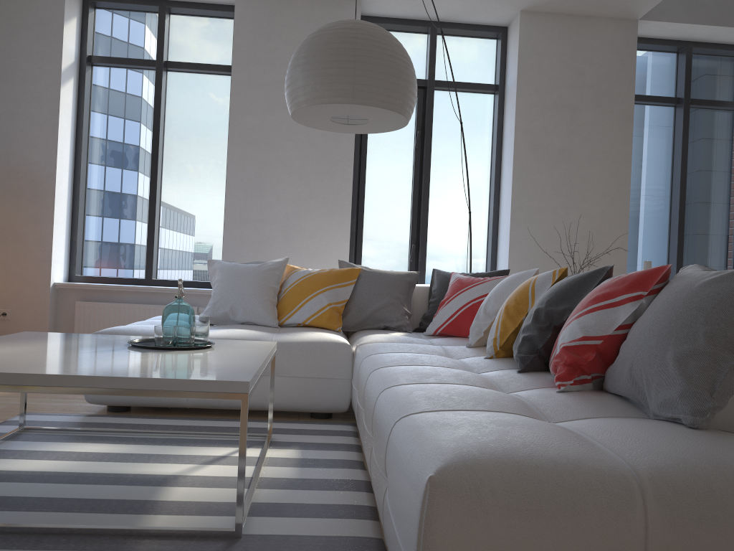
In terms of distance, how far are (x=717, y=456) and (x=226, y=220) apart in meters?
4.25

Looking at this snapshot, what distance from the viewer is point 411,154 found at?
5.60 meters

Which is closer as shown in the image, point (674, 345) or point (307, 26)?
point (674, 345)

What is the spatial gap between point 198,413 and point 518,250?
2973mm

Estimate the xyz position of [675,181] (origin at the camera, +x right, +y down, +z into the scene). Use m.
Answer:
(2.78, -0.85, 5.72)

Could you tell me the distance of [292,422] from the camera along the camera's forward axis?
3.18 metres

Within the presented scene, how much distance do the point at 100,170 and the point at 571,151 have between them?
3953 millimetres

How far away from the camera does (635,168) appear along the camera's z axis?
5747mm

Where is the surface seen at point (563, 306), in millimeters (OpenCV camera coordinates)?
(717, 114, 2317)

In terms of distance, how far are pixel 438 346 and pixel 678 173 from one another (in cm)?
377

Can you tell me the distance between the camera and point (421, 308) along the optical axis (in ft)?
13.7

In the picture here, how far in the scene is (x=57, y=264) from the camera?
5039 mm

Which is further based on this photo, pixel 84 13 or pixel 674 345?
pixel 84 13

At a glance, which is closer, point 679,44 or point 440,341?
point 440,341

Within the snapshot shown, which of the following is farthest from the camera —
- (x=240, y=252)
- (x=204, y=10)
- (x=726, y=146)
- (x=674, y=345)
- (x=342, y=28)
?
(x=726, y=146)

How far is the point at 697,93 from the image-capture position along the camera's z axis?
579cm

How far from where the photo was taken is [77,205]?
5271mm

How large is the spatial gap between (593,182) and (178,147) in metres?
3.51

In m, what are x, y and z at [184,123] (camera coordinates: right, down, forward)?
(-1.57, -1.31, 5.46)

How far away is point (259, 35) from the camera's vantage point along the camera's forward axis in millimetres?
5043

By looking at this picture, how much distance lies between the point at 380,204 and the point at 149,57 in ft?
7.69

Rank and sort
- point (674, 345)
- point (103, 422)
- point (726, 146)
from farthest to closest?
point (726, 146)
point (103, 422)
point (674, 345)

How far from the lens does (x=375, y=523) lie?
1.92 metres
